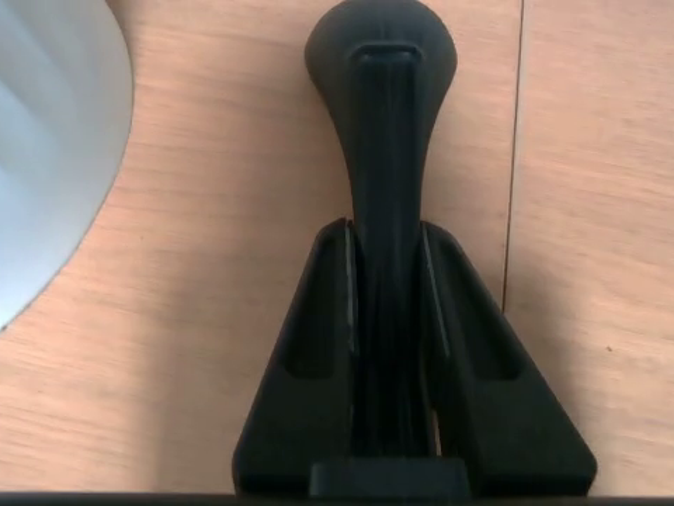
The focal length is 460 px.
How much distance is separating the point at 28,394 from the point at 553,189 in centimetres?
15.4

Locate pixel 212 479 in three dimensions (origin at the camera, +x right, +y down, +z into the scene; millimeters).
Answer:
(-30, 55, 113)

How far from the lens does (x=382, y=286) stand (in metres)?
0.109

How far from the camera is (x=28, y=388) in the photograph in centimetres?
12.0

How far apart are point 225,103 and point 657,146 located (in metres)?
0.134

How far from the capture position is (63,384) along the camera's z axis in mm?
120

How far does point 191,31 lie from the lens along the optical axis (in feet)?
0.492

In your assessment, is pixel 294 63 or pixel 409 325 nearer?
pixel 409 325

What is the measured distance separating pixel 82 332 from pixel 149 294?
0.064 ft

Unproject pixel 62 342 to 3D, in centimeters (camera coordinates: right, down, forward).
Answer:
(-7.2, 2.4, 12.3)

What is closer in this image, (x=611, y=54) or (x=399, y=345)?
(x=399, y=345)

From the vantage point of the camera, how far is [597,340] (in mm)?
122

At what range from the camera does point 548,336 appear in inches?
4.85

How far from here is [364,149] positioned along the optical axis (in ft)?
0.403

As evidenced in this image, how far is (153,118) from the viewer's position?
0.141 metres

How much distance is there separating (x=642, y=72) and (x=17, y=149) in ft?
0.601

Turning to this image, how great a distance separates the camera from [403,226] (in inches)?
4.58

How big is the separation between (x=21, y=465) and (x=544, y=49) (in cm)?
19.2

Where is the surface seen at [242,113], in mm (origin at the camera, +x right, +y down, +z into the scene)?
(-29, -43, 142)
